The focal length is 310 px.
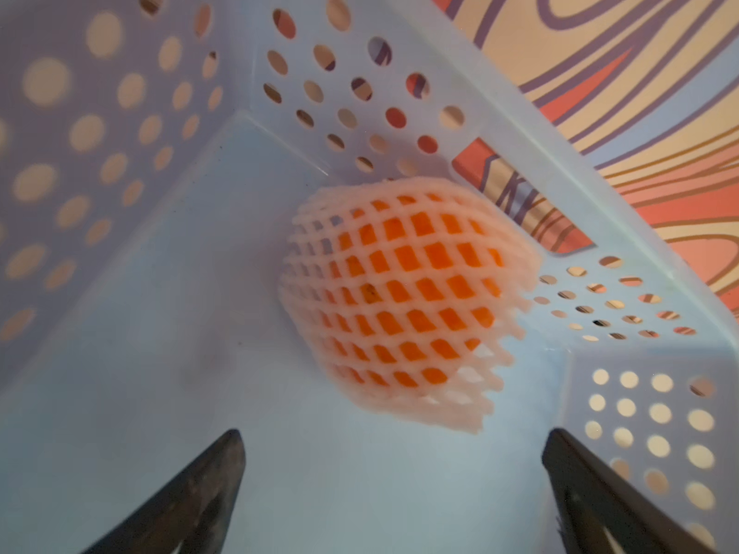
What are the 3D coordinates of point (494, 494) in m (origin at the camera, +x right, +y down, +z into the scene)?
(0.066, 0.106, 0.159)

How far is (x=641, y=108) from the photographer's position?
0.129m

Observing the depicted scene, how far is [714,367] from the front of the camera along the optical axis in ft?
0.435

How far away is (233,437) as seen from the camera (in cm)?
9.4

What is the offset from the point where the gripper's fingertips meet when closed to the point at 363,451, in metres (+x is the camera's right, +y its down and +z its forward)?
(-0.010, 0.023, 0.042)

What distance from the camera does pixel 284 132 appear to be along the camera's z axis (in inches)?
5.61

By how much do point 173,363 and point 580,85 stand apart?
20.0 cm

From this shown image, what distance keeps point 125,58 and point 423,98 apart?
0.079 metres

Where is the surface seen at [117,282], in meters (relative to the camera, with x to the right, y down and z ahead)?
(-0.089, 0.002, 0.118)

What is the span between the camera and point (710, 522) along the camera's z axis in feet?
0.375

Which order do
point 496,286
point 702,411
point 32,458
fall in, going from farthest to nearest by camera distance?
point 702,411 > point 32,458 > point 496,286

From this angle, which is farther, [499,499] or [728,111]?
[499,499]

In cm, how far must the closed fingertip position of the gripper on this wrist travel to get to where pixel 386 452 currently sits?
5.3

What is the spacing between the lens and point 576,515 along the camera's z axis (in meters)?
0.079

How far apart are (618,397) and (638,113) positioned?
136mm

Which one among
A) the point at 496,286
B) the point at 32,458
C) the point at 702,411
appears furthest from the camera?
the point at 702,411

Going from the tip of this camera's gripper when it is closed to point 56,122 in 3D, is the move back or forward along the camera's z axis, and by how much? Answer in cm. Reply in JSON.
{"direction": "back", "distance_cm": 2.6}

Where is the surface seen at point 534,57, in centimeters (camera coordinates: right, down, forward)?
(7.3, -9.1, 13.0)

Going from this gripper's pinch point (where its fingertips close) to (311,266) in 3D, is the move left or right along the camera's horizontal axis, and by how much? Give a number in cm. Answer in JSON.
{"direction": "left", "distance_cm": 2.8}

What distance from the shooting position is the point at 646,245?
0.113 metres

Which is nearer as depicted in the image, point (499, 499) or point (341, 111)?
point (341, 111)

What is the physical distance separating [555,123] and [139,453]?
218mm

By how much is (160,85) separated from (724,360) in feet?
0.795

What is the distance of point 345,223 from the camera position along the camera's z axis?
0.335 feet

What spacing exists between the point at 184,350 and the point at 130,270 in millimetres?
33

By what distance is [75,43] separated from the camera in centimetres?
6.5
